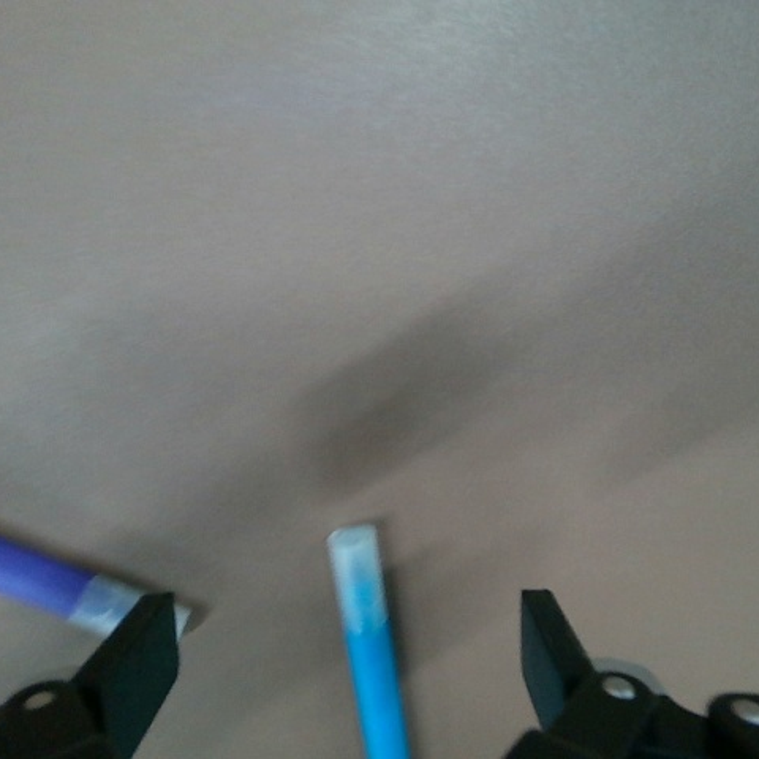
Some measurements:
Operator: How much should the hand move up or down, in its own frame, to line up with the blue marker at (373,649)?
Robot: Shift 0.04 m down.
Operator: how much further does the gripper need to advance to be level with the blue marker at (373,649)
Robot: It's 0.04 m.
